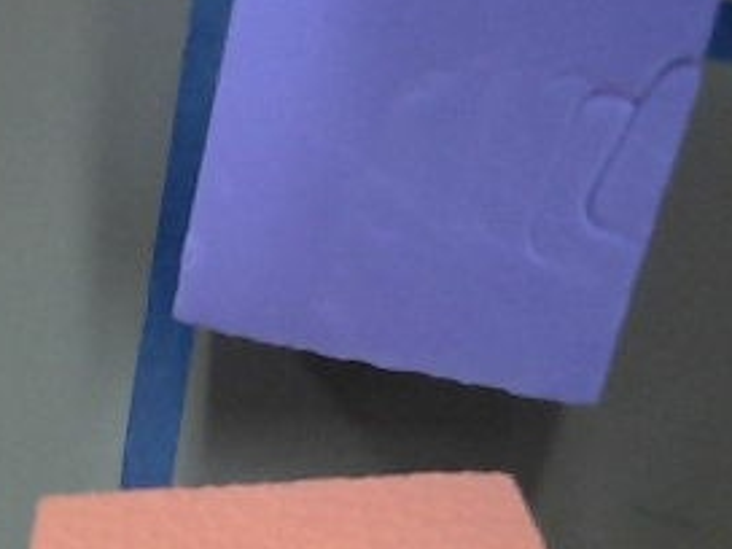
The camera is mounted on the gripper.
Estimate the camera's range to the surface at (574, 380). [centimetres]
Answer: 17.3
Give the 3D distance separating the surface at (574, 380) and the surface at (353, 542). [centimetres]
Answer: 4.0
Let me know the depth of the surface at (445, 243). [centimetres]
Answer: 17.2
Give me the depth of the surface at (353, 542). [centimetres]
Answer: 15.1
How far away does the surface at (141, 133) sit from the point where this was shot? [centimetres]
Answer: 23.3
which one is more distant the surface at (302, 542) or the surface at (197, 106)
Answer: surface at (197, 106)
